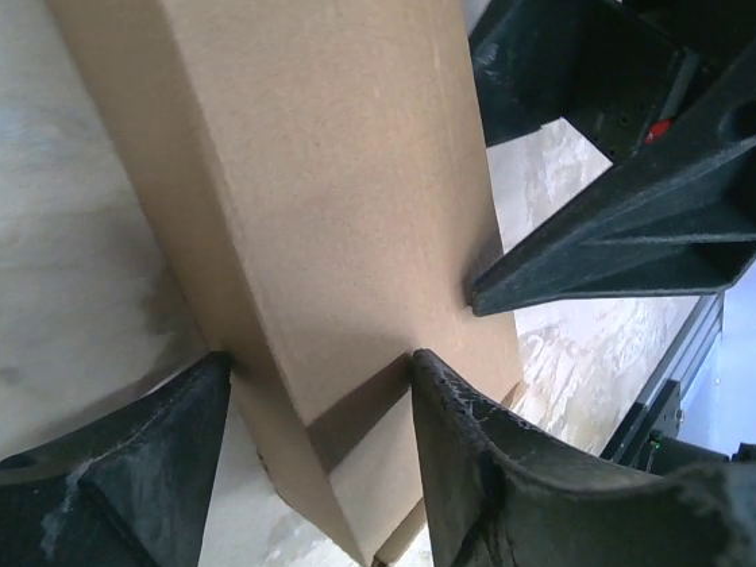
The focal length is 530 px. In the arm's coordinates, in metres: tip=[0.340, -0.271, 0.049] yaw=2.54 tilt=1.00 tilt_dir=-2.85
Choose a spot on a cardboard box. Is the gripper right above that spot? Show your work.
Cardboard box: at (284, 93)
Going straight down, the gripper lands at: (320, 362)
Gap right in the picture ≈ -0.029 m
Gap up in the picture ≈ 0.066 m
Picture right, in the arm's axes = (cos(yaw), sin(yaw)) = (cos(2.54), sin(2.54)) = (-0.824, 0.566)
Picture up, in the arm's axes = (-sin(yaw), cos(yaw)) = (-0.566, -0.824)
Move = gap right × picture right + gap up × picture up = -0.029 × (-0.824, 0.566) + 0.066 × (-0.566, -0.824) = (-0.013, -0.071) m
Target = tip + move = (0.340, -0.271) + (-0.013, -0.071) = (0.327, -0.342) m
Distance to move = √((-0.013)² + (-0.071)²) = 0.072 m
Lined up (within 0.02 m)? 0.072 ≥ 0.02, so no
